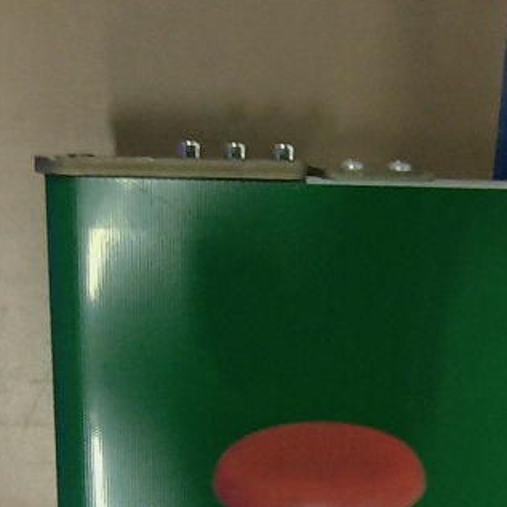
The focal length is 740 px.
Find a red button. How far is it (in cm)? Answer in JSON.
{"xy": [330, 480], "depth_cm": 14.5}
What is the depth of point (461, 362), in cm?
23.8
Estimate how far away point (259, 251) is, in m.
0.227
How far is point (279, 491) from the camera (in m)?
0.143
